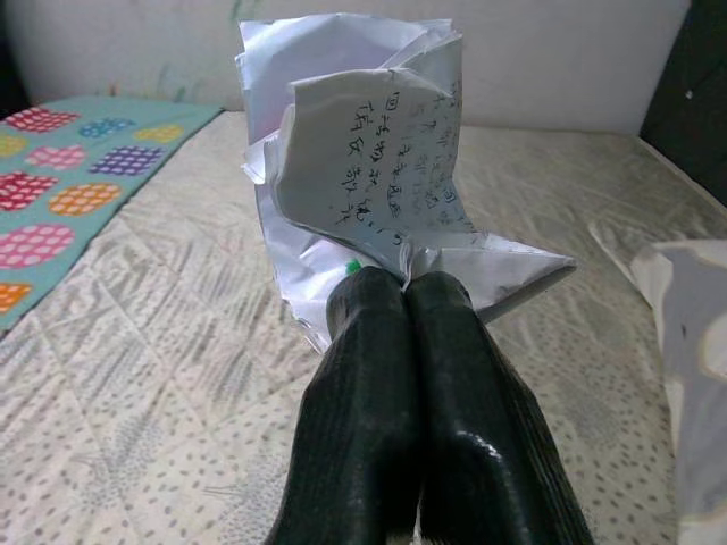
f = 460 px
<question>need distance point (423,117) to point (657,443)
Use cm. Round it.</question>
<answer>~55cm.</answer>
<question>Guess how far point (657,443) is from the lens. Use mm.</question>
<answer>~516mm.</answer>
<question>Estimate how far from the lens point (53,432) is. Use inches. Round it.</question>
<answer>~20in.</answer>
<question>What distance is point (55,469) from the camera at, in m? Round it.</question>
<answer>~0.47m.</answer>
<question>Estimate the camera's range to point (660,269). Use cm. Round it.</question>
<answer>~68cm.</answer>
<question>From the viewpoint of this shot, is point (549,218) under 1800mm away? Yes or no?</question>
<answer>Yes.</answer>
